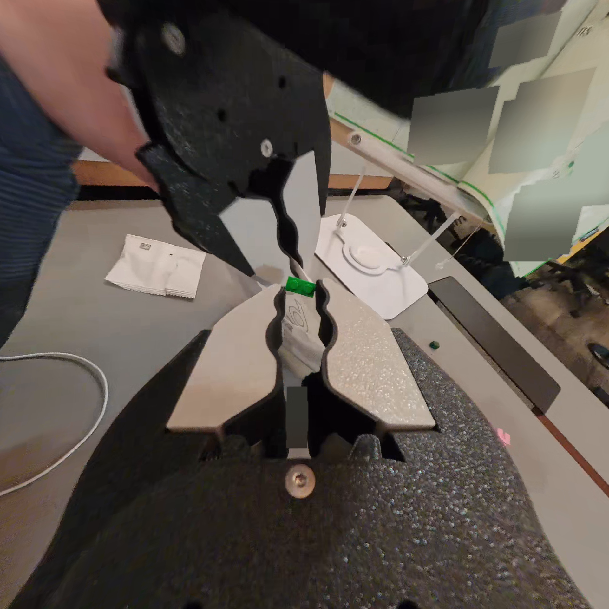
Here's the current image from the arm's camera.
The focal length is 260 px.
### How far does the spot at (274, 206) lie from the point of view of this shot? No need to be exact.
Approx. 0.14 m.

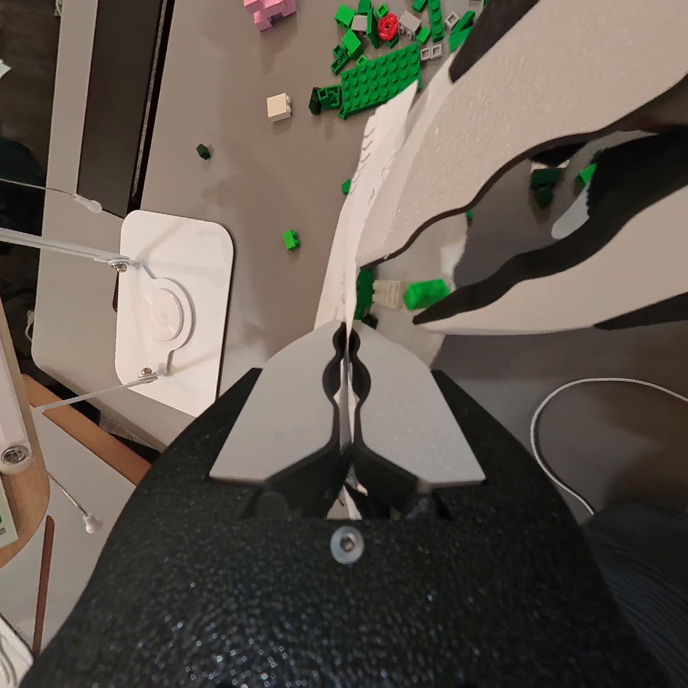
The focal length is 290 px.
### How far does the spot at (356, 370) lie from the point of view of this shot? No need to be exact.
Approx. 0.10 m.

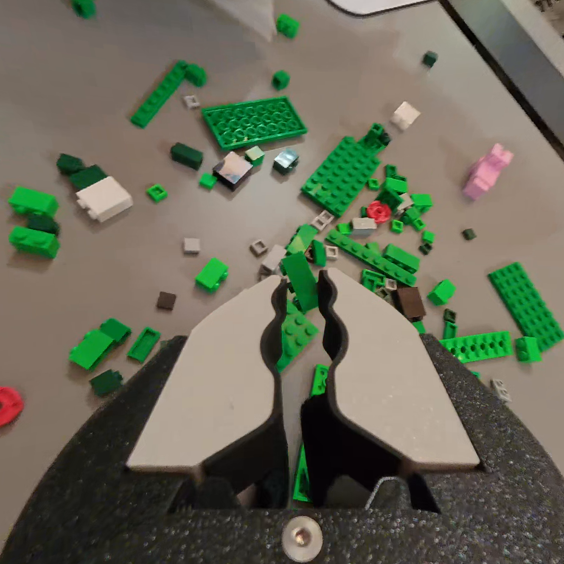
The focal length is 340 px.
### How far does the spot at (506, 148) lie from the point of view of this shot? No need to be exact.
Approx. 0.31 m.

